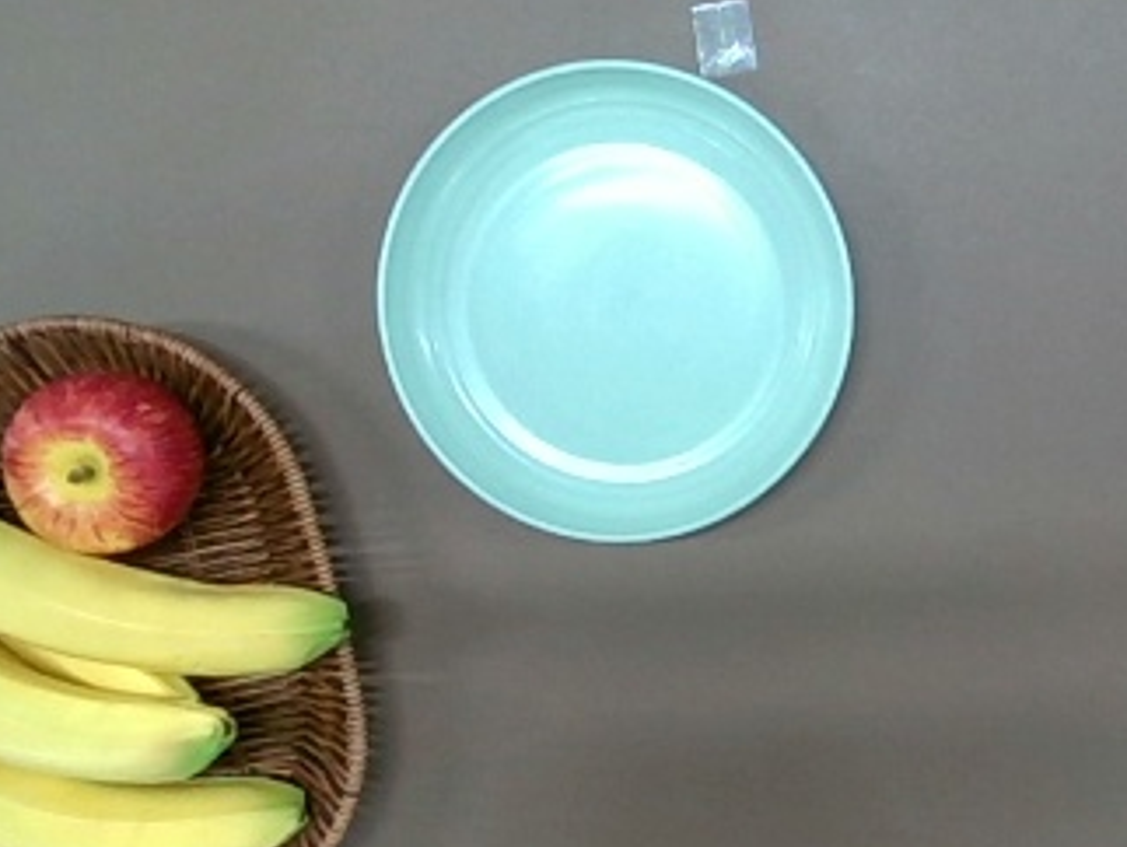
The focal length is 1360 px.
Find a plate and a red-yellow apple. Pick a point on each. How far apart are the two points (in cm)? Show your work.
Plate: at (617, 274), depth ≈ 57.8 cm
Red-yellow apple: at (103, 456), depth ≈ 54.1 cm
Offset across the image ≈ 21.7 cm
Depth offset = 57.8 - 54.1 = 3.7 cm
Straight-line distance = sqrt(offset across the image^2 + depth offset^2) = sqrt(21.7^2 + 3.7^2) = 22.0 cm
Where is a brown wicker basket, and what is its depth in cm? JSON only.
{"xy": [250, 533], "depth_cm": 59.6}
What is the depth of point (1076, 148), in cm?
56.3
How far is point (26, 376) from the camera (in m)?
0.582
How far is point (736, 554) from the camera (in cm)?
59.9
